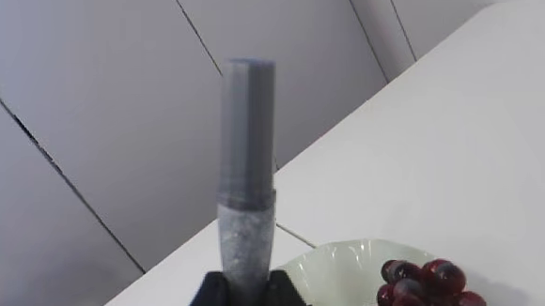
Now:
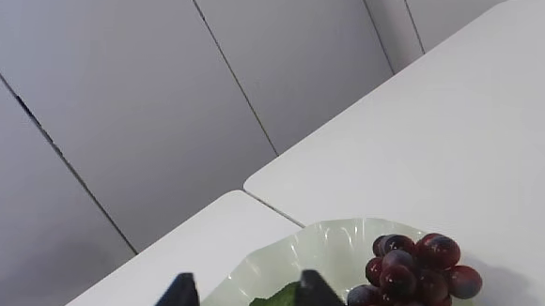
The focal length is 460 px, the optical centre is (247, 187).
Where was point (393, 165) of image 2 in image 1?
[392, 180]
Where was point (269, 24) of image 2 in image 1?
[262, 37]
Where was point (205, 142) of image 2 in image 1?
[204, 155]
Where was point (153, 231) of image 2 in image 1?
[156, 245]
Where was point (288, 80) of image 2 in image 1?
[283, 90]
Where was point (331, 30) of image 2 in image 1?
[323, 39]
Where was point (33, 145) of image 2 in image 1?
[35, 167]
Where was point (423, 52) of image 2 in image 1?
[415, 59]
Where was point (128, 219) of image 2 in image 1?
[131, 234]
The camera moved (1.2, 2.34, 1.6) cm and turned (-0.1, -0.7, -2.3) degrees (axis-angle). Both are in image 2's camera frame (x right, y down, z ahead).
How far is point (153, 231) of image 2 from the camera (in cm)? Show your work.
In image 1: (156, 245)
Lens distortion: small
Without the rotation = (156, 245) rotated by (0.1, 0.7, 2.3) degrees = (160, 240)
Shift in y = 240 − 231 = 9 px, too small to triangulate
Depth ≈ 110.5 cm
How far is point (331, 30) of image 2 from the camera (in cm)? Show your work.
In image 1: (323, 39)
Lens distortion: small
Without the rotation = (323, 39) rotated by (0.1, 0.7, 2.3) degrees = (335, 41)
Shift in y = 41 − 30 = 11 px
Pixels from centre = 41 − 187 = -146 px
Depth = (focal length × move down − pixels from centre × move ahead) ÷ shift = (460 × 2.34 − (-146) × 1.6) ÷ 11 = (1076.4 − (-233.6)) ÷ 11 = 1310 ÷ 11 = 119.1 cm
